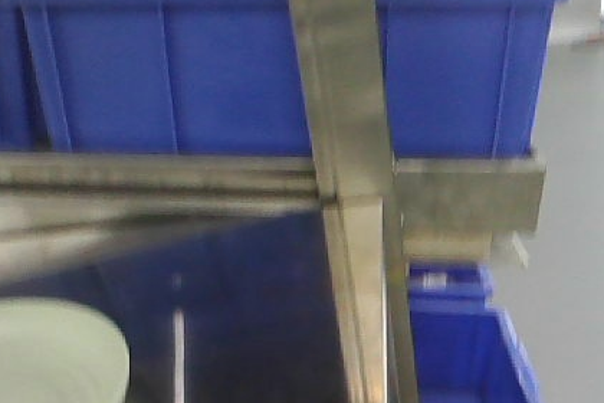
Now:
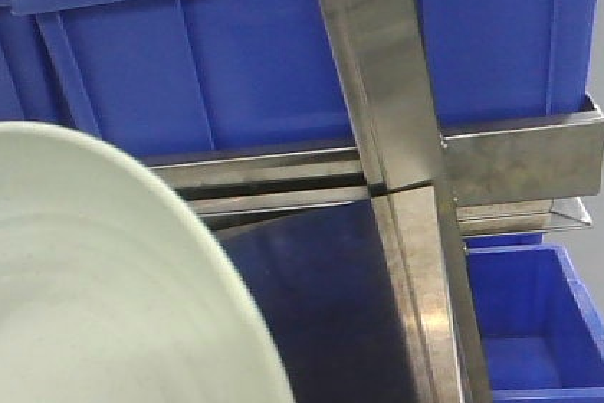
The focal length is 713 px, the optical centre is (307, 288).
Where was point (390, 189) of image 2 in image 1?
[341, 199]
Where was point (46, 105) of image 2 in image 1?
[19, 97]
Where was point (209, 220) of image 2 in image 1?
[165, 219]
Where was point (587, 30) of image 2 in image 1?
[531, 83]
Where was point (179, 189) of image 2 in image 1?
[138, 187]
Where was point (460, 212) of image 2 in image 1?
[406, 241]
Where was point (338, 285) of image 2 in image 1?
[283, 276]
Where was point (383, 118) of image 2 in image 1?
[340, 134]
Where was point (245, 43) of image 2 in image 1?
[219, 57]
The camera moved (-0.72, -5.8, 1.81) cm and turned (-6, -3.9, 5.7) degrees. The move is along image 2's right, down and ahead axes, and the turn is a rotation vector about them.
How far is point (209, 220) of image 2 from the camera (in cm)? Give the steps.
Same point in image 1: (165, 219)
Lens distortion: small
Without the rotation = (165, 219) rotated by (6, 3.9, -5.7) degrees = (203, 156)
Shift in y = 156 - 220 = -64 px
Pixels from centre = 156 - 288 = -132 px
Depth = (focal length * move down - pixels from centre * move ahead) / shift = (713 * (-5.8) - (-132) * 1.81) / (-64) = (-4135.4 - (-238.92)) / (-64) = -3896.48 / (-64) = 60.9 cm
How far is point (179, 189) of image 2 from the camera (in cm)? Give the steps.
Same point in image 1: (138, 187)
Lens distortion: small
Without the rotation = (138, 187) rotated by (6, 3.9, -5.7) degrees = (173, 127)
Shift in y = 127 - 189 = -62 px
Pixels from centre = 127 - 288 = -161 px
Depth = (focal length * move down - pixels from centre * move ahead) / shift = (713 * (-5.8) - (-161) * 1.81) / (-62) = (-4135.4 - (-291.41)) / (-62) = -3843.99 / (-62) = 62.0 cm
